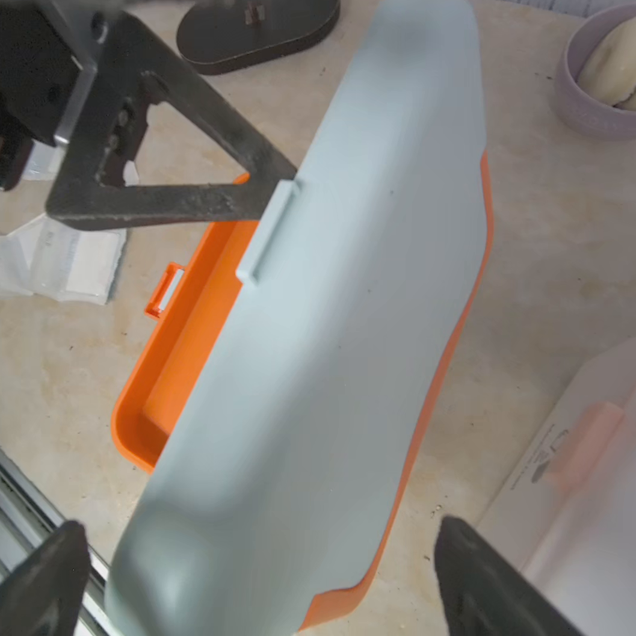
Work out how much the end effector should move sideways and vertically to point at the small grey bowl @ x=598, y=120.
Aligning the claw with the small grey bowl @ x=598, y=120 in the gripper's frame takes 11.0 inches right and 2.3 inches up.
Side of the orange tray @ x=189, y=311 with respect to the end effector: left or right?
Relative to the end effector, the orange tray @ x=189, y=311 falls on the left.
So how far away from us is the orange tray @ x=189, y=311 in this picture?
The distance from the camera to the orange tray @ x=189, y=311 is 12.3 inches.
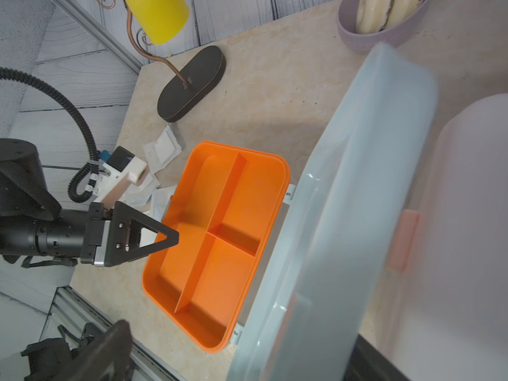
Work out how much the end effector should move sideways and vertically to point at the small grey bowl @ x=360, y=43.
Aligning the claw with the small grey bowl @ x=360, y=43 in the gripper's frame takes 7.2 inches right and 5.5 inches up.
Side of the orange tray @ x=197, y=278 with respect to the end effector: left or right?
Relative to the end effector, the orange tray @ x=197, y=278 falls on the left.
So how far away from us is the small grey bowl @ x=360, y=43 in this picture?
The distance from the camera to the small grey bowl @ x=360, y=43 is 12.1 inches.
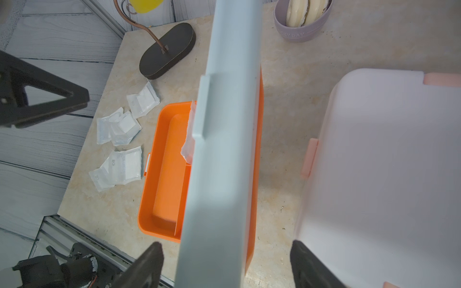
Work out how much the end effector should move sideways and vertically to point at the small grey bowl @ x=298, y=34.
Aligning the claw with the small grey bowl @ x=298, y=34 in the gripper's frame takes 5.8 inches right and 5.6 inches up.
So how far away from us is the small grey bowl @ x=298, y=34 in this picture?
The distance from the camera to the small grey bowl @ x=298, y=34 is 13.4 inches.
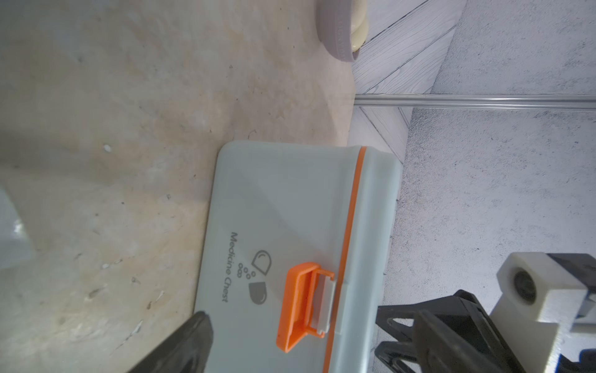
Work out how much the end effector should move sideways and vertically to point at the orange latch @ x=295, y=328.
Aligning the claw with the orange latch @ x=295, y=328 in the gripper's frame takes 0.3 inches left and 1.7 inches down.
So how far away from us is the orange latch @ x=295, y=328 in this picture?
The distance from the camera to the orange latch @ x=295, y=328 is 5.3 inches.
